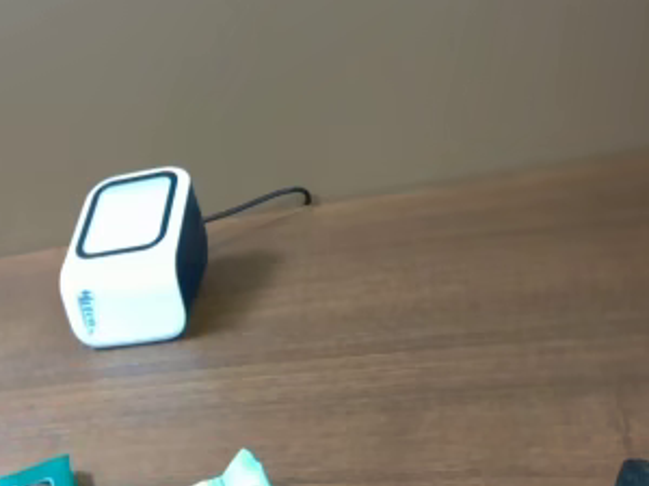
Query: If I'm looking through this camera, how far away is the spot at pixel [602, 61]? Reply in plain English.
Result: I'd estimate 0.561 m.
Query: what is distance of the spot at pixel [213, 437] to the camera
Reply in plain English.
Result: Approximately 0.393 m.
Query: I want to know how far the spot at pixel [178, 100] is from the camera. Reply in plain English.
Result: 0.603 m.
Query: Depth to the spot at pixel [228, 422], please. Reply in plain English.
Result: Approximately 0.402 m.
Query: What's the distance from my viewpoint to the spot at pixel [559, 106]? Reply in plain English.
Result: Roughly 0.581 m from the viewpoint.
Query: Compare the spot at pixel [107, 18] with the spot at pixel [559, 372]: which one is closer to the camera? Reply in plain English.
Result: That's the spot at pixel [559, 372].
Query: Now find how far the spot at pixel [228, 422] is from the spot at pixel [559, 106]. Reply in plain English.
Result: 0.370 m
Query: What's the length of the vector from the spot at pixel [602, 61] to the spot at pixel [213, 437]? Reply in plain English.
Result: About 0.411 m apart.
